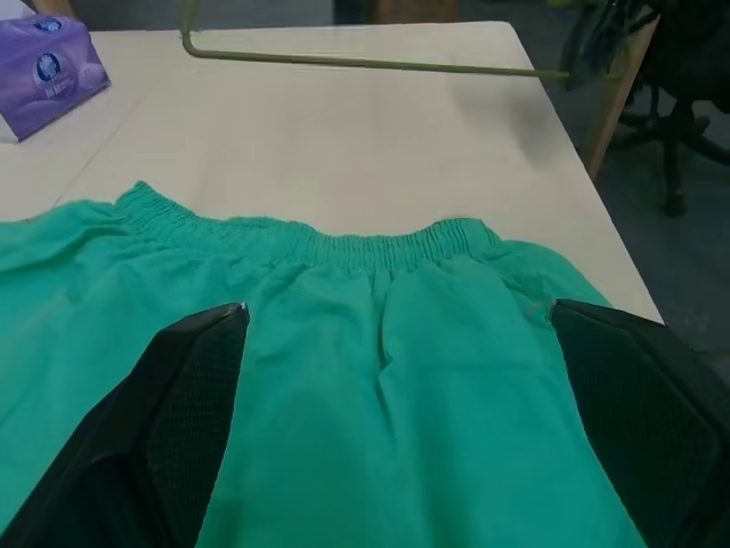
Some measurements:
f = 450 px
The camera sees the spot at pixel <351, 247> at a depth of 0.240 m.
The Euclidean distance from the spot at pixel <421, 135> to the spot at pixel <37, 162> measures 0.302 m.
Measured from the camera, the spot at pixel <589, 309> is 0.092 m away.
